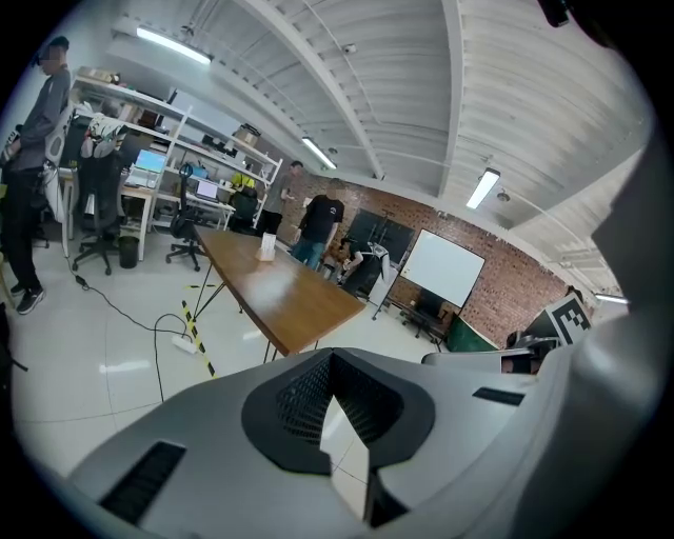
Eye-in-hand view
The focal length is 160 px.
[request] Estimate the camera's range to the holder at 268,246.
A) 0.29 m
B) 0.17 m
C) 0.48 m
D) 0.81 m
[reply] D)
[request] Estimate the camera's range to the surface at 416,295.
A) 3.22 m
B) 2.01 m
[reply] A)
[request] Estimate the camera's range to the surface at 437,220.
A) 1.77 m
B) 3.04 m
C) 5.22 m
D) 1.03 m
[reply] B)
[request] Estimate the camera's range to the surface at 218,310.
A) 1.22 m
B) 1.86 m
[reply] A)
